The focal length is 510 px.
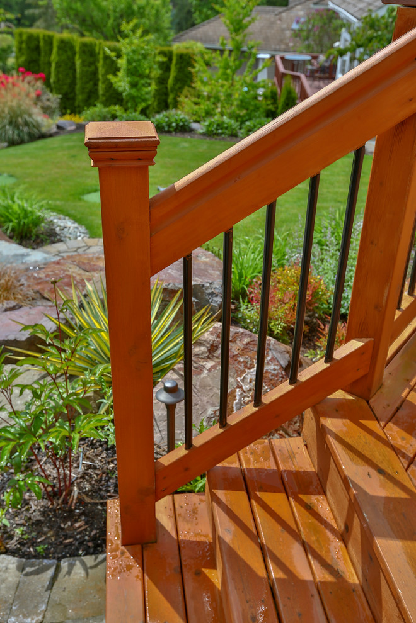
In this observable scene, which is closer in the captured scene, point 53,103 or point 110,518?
point 110,518

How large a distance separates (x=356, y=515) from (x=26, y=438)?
106 cm

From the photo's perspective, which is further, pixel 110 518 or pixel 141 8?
pixel 141 8

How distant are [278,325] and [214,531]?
1.98 meters

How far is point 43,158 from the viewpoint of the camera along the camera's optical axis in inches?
345

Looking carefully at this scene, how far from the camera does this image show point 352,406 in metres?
1.69

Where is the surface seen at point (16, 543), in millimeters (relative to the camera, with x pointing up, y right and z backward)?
(-897, -741, -1983)

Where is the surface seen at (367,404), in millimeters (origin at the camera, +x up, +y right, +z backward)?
(-309, 531, -1705)

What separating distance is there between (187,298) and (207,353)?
175cm

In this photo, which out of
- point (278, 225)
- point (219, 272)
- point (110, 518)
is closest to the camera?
point (110, 518)

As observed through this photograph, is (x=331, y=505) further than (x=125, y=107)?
No

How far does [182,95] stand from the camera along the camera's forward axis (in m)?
11.9

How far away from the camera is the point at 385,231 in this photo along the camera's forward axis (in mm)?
1423

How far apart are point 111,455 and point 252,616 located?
125 centimetres

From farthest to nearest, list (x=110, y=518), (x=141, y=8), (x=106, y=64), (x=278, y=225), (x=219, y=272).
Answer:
1. (x=141, y=8)
2. (x=106, y=64)
3. (x=278, y=225)
4. (x=219, y=272)
5. (x=110, y=518)

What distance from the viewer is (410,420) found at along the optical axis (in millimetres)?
1612

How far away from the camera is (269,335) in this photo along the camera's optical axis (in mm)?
3484

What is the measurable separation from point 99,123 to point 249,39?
30.9 m

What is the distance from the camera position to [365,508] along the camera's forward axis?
1.34 m

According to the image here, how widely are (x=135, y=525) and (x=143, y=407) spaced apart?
17.6 inches

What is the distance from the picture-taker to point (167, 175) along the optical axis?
7602mm

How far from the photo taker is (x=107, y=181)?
103cm

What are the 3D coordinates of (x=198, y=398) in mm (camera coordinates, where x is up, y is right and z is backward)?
(-449, -50, -2639)
